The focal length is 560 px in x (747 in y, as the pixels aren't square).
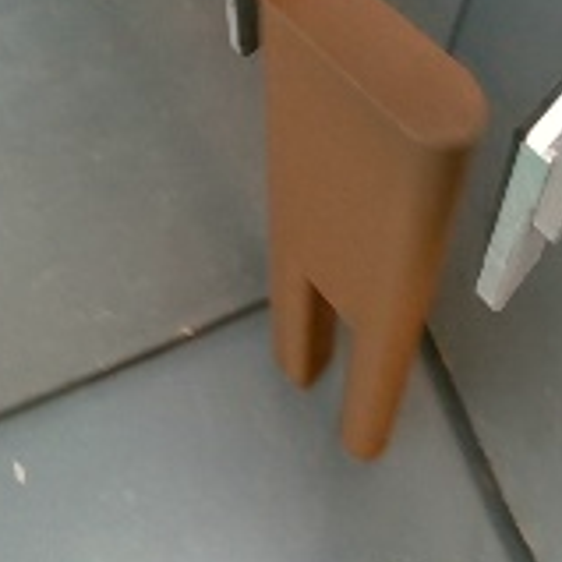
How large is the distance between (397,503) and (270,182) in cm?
12.2

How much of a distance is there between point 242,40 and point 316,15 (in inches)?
1.07

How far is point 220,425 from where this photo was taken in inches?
9.93

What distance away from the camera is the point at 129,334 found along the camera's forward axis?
25.6cm

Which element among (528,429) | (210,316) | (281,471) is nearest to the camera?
(528,429)

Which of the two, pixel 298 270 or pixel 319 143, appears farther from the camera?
pixel 298 270

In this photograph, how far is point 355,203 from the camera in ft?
0.49

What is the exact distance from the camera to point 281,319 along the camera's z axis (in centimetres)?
23.3

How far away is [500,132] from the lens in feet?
0.81

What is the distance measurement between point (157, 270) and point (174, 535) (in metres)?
0.09

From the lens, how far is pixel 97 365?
0.26 metres

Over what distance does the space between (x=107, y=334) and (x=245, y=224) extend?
7.1 cm

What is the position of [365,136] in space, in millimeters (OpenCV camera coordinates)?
(21, -26, 132)

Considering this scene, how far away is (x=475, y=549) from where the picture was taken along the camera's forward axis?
0.746 feet

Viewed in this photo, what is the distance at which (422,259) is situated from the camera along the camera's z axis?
146 millimetres

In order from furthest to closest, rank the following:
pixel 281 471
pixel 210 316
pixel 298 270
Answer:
pixel 210 316
pixel 281 471
pixel 298 270

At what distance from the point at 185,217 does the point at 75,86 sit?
0.06m

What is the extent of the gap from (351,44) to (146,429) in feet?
0.55

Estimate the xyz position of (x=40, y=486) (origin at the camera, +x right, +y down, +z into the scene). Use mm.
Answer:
(-99, 64, 242)

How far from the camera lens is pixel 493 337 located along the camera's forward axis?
237 mm

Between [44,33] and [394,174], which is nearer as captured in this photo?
[394,174]

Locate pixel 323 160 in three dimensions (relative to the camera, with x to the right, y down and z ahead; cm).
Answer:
(1.2, -2.5, 15.3)

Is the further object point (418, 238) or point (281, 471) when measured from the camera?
point (281, 471)
